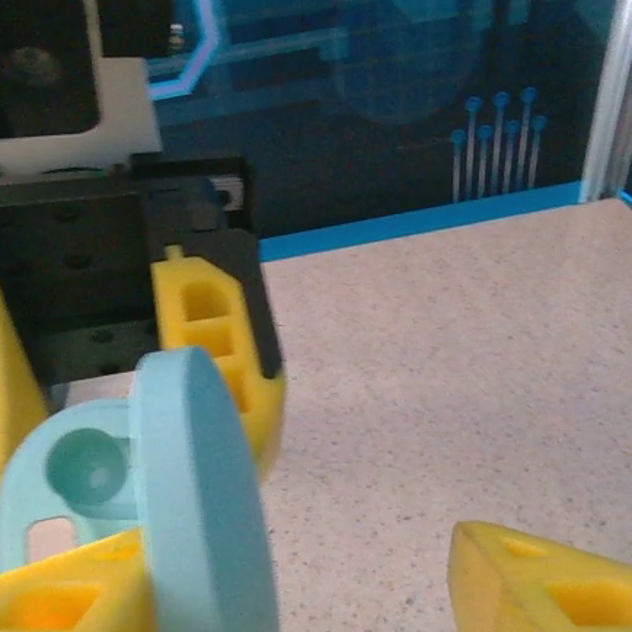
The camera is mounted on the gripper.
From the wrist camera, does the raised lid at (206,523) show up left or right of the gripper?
left
